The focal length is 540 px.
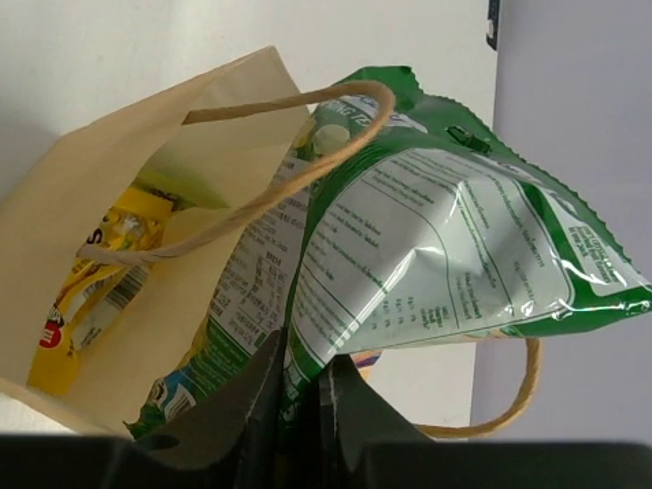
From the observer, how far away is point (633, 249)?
2.108 ft

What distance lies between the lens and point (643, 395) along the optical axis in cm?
60.4

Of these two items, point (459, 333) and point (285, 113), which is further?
point (285, 113)

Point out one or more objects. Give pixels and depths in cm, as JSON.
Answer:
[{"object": "green-and-white bag", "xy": [437, 260], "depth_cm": 10.6}, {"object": "yellow wrapper", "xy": [95, 295], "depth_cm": 30.1}, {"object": "pale green packet", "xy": [188, 189], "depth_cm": 31.1}, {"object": "paper bag", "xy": [95, 206], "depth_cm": 17.5}]

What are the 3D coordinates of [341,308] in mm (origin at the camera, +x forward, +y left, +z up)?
(106, -3, -13)

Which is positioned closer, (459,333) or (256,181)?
(459,333)

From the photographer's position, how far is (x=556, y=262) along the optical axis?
0.104 meters

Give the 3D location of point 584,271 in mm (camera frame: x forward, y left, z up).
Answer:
(103, -50, -5)

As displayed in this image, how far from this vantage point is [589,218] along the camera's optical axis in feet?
0.373

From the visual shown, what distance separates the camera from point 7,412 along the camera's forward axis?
0.316m

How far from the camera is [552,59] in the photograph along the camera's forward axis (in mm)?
759

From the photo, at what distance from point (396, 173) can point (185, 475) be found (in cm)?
8.9

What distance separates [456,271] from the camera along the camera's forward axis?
0.107 meters

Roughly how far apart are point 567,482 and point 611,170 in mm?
741

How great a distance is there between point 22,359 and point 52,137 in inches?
9.10

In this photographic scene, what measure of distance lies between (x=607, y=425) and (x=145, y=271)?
572mm

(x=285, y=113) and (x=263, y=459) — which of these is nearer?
(x=263, y=459)

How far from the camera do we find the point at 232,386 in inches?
3.85
